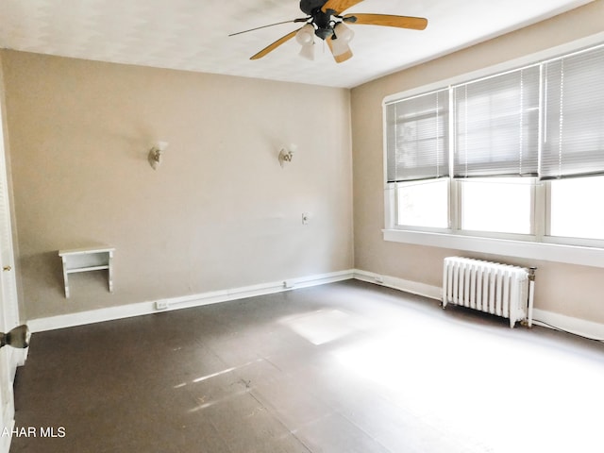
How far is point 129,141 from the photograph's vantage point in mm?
4211

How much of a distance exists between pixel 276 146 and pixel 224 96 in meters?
0.92

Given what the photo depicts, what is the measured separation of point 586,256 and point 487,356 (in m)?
1.25

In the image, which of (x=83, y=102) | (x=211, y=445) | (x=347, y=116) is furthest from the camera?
(x=347, y=116)

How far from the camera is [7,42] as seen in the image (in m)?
3.46

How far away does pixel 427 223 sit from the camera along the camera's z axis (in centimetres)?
479

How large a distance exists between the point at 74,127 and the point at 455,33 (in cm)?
395

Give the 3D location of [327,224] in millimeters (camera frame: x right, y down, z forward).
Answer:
(386, -35, 5633)

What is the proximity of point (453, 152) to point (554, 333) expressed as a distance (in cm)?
210

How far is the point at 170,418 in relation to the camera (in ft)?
7.63

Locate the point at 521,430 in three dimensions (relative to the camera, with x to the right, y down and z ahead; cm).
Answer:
(122, 114, 211)

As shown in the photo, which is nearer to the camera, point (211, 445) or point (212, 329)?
point (211, 445)

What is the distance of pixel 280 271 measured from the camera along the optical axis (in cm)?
523

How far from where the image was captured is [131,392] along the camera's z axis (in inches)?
104

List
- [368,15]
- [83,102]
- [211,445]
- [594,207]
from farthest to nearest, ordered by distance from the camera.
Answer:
[83,102]
[594,207]
[368,15]
[211,445]

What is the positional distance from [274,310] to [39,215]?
2.63 metres

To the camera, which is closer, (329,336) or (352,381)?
(352,381)

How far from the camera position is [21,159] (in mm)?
3730

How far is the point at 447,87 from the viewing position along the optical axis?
14.1ft

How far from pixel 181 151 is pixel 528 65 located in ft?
12.2

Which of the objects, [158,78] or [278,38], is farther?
[158,78]

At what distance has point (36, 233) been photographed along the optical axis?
12.5 ft

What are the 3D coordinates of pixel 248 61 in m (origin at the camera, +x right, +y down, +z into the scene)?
(-0.60, -1.84, 4.23)
